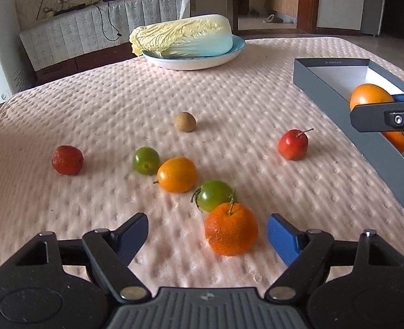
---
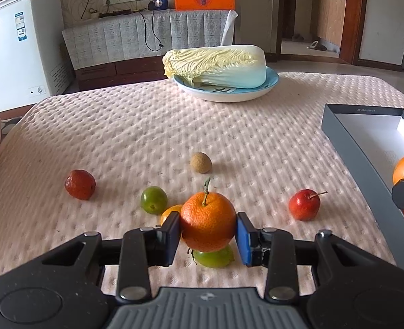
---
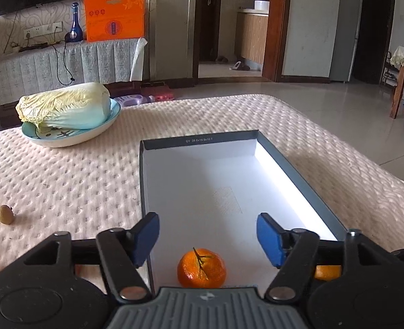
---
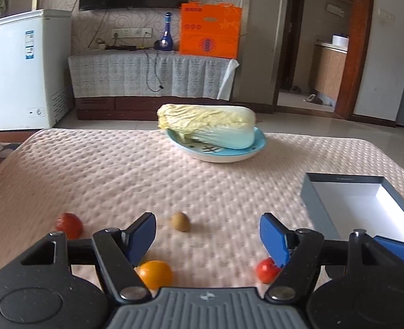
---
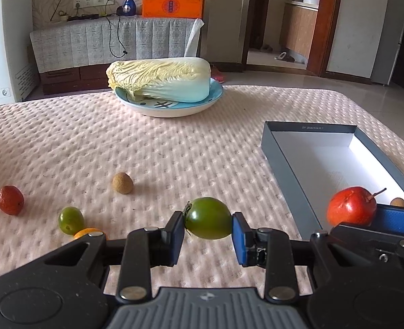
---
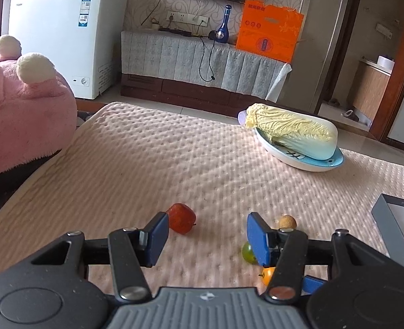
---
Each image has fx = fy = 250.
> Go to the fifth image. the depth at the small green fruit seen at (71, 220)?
Around 21.3 centimetres.
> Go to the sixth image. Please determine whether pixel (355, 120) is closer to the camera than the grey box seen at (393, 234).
No.
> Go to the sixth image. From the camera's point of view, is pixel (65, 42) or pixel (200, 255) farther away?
Pixel (65, 42).
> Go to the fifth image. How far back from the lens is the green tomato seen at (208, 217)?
Around 14.4 centimetres.
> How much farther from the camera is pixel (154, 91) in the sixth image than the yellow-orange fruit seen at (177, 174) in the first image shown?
155.4 centimetres.
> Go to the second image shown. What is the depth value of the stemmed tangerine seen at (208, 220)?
Around 14.1 centimetres.
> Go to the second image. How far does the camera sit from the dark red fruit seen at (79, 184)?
Around 24.6 centimetres.
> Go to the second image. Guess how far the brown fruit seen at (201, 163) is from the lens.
Around 27.9 centimetres.
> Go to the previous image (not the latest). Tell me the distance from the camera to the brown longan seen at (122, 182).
Around 26.3 centimetres.
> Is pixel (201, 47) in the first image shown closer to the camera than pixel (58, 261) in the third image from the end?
No.
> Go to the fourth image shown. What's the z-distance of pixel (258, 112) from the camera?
Around 225.4 centimetres.
